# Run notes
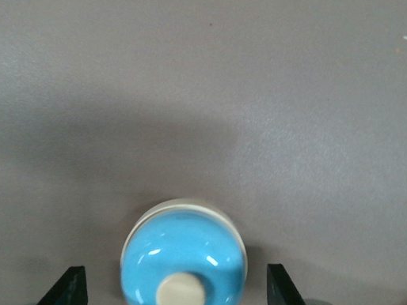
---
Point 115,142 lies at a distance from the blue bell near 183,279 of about 7.7 cm.
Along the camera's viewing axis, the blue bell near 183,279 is 12.5 cm out.
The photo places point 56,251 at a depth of 16.1 cm.
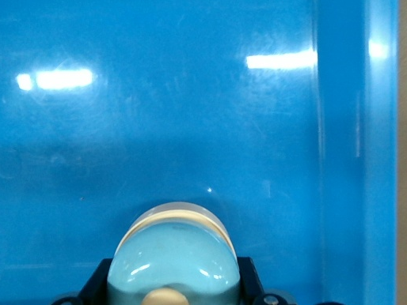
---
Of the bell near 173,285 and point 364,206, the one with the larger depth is point 364,206.
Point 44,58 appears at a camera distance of 16.1 cm.
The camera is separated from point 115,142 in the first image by 16.0 cm.
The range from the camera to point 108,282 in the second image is 12.5 cm.
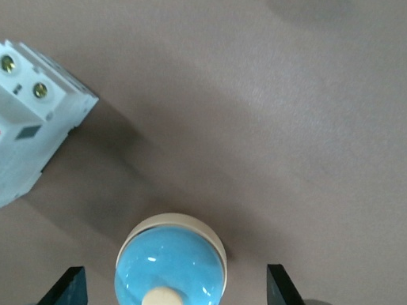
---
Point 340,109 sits 16.4 cm from the camera.
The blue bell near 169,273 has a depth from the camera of 14.4 cm.
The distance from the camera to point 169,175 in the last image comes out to 17.3 cm.
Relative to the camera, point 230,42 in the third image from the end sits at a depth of 15.9 cm.
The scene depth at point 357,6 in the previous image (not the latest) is 13.1 cm.
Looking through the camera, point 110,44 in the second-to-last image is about 15.9 cm away.
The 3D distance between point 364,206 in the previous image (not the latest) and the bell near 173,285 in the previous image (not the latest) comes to 9.1 cm.
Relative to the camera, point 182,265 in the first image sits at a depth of 12.7 cm.
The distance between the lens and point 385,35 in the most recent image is 15.8 cm.
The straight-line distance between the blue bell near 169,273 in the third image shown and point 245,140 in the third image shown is 7.9 cm.
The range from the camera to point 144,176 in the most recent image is 17.4 cm.
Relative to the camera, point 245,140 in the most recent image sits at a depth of 16.9 cm.
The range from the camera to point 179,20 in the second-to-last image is 15.6 cm.
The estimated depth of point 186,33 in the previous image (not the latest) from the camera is 15.7 cm.
